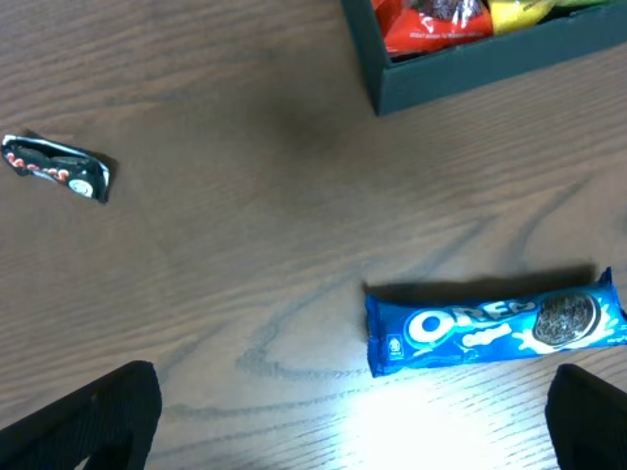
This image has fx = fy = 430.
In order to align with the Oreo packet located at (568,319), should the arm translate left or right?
Right
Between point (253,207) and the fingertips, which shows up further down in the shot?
The fingertips
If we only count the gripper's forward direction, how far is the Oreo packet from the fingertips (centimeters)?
~15.1 centimeters
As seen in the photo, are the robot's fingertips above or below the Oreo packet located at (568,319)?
Below
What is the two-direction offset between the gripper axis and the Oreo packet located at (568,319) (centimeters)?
14.2 centimeters right and 9.7 centimeters down
